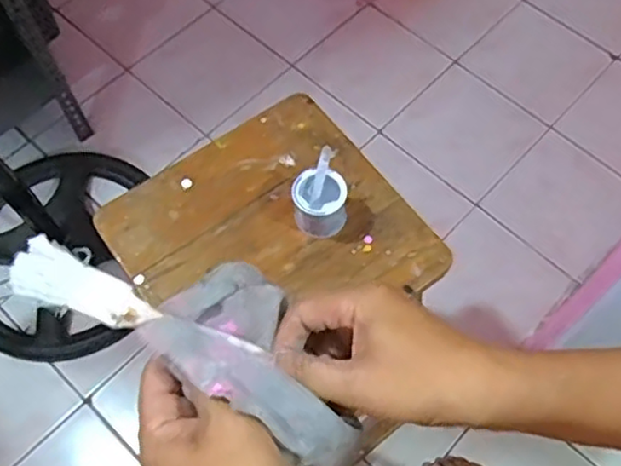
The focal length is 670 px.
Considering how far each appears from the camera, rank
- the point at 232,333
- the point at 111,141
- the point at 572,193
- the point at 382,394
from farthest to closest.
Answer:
the point at 111,141
the point at 572,193
the point at 232,333
the point at 382,394

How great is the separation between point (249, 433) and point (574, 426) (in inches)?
6.32

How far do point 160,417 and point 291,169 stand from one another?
18.51 inches

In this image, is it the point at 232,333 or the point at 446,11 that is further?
the point at 446,11

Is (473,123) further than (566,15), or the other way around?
(566,15)

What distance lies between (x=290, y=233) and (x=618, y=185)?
3.660 ft

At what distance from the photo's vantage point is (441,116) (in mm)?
1672

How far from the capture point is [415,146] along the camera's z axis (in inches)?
64.98

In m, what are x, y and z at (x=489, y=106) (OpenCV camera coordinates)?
(0.450, -0.316, 1.686)

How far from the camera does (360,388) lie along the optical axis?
339 mm

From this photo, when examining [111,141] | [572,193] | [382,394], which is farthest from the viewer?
[111,141]

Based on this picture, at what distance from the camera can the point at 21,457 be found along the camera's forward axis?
4.404ft

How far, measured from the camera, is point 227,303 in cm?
38.3

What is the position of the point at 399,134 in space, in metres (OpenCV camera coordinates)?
(0.219, -0.244, 1.662)

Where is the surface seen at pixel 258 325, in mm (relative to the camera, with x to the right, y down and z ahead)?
(-30, 54, 389)

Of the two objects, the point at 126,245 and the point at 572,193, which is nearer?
the point at 126,245

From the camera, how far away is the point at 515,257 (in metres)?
1.528

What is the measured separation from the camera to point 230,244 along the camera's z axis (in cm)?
75.4

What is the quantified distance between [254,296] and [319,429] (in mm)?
88

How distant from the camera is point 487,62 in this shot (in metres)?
1.908

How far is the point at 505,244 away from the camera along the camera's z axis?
1.533m

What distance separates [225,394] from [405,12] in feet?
5.709

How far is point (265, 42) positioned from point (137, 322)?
1.638 m
